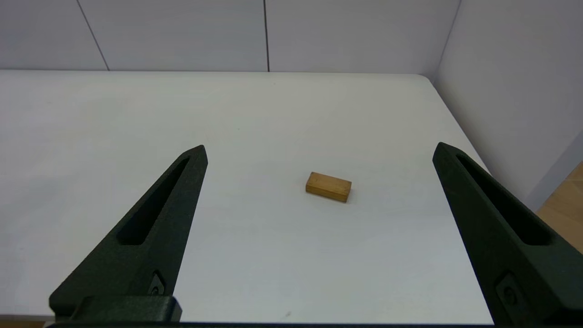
<question>I want to know how far the rectangular slab near <328, 186> is from the camera. I need it in mm. Reply in plain English.</question>
<answer>The camera depth at the rectangular slab near <328, 186> is 371 mm.</answer>
<question>The point at <380, 173> — depth (mm)? Reply in plain English.</question>
<answer>The distance from the camera to the point at <380, 173> is 415 mm.</answer>
<question>How far is the point at <383, 179> located from the point at <309, 28> (mm)? Reply in plain English.</question>
<answer>The real-world distance between the point at <383, 179> and the point at <309, 28> is approximately 366 mm.</answer>
<question>In this picture, how far from the camera is the point at <302, 55> (mm)? Reply in plain English.</question>
<answer>The distance from the camera to the point at <302, 55> comes out to 636 mm.</answer>
<question>Estimate the distance from the camera to the point at <309, 28>. I need it in mm. Reply in plain English.</question>
<answer>The distance from the camera to the point at <309, 28> is 596 mm.</answer>
